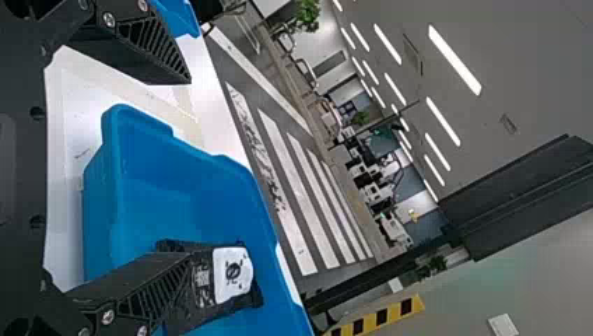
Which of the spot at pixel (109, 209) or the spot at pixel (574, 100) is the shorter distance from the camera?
the spot at pixel (109, 209)

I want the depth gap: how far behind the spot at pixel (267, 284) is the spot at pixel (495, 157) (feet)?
about 14.7 feet

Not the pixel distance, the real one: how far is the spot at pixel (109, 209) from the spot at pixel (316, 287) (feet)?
about 9.0 feet

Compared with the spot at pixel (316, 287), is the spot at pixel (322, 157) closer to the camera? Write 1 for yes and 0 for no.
0

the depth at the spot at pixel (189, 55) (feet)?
about 2.3 feet

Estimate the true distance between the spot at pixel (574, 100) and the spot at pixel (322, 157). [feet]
about 15.6 feet

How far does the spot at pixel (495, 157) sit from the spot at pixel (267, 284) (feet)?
about 18.1 feet

